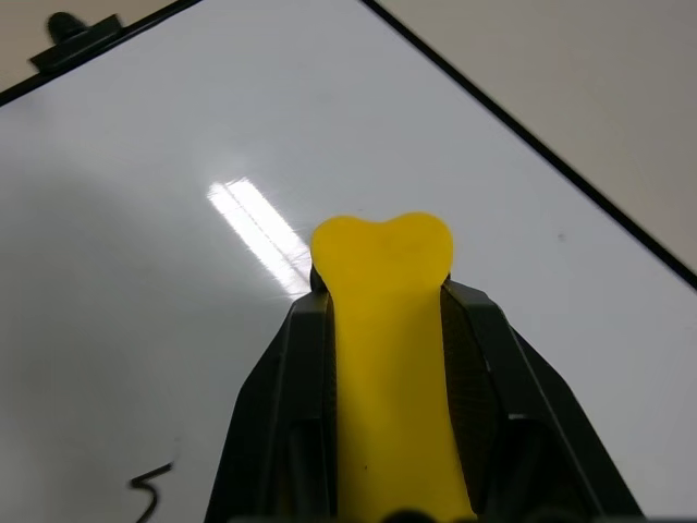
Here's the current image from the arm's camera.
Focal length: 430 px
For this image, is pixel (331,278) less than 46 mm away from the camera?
nope
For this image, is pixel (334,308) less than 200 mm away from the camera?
yep
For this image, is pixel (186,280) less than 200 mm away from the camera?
yep
